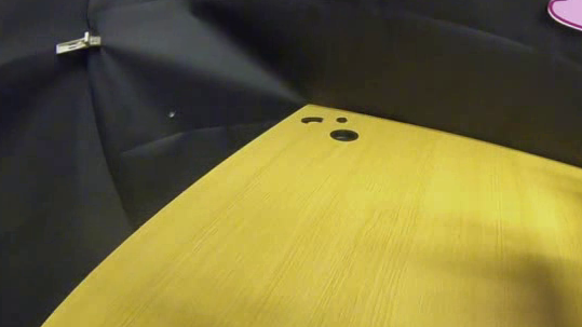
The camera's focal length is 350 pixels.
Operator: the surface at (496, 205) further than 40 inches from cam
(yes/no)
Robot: no
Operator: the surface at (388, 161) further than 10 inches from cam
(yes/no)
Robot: yes
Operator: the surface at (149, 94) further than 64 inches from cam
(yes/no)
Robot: no
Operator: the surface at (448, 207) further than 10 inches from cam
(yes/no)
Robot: yes
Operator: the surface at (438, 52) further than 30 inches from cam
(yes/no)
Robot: no
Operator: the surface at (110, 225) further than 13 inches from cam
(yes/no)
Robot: yes
